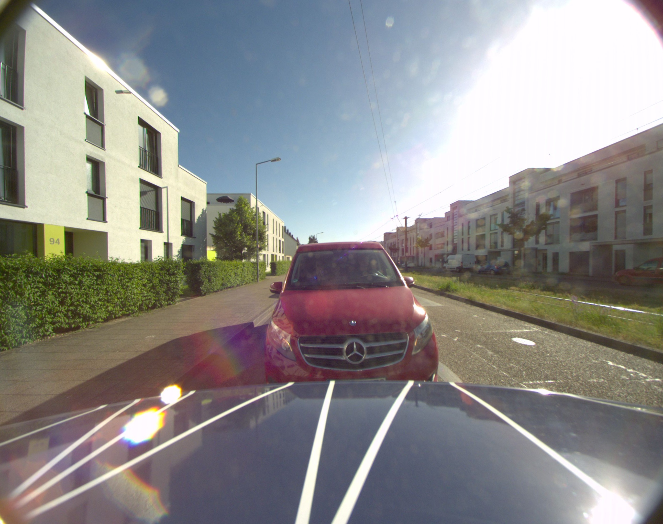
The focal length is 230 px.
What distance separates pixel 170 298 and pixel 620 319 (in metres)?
13.0

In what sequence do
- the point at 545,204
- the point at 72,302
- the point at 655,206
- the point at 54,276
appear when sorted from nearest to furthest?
the point at 54,276, the point at 72,302, the point at 655,206, the point at 545,204

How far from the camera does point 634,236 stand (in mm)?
19440

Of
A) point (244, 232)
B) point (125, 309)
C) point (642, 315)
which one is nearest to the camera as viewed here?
point (125, 309)

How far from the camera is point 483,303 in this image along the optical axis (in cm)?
750

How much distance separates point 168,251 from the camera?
12.9 m

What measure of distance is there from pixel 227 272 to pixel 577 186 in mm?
33730

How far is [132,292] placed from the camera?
6072mm

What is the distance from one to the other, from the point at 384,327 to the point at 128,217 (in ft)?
41.5

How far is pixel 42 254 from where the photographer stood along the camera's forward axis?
23.6 ft

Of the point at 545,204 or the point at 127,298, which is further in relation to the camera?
the point at 545,204

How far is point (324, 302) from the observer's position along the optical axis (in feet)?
9.15

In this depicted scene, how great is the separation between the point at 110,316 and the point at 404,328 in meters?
6.89

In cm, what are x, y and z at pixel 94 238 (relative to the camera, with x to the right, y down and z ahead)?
(-938, -101, 916)

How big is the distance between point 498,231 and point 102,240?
42683 mm

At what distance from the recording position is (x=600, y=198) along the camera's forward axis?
2178cm

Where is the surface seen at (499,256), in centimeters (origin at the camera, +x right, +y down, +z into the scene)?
(2301, -116, 3219)

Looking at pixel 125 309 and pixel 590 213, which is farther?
pixel 590 213

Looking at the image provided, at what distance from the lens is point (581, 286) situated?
45.7 ft

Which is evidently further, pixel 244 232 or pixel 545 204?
pixel 545 204

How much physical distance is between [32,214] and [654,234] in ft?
118

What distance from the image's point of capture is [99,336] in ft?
16.1

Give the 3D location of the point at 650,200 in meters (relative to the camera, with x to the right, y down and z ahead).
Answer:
(25.23, -5.12, 18.51)
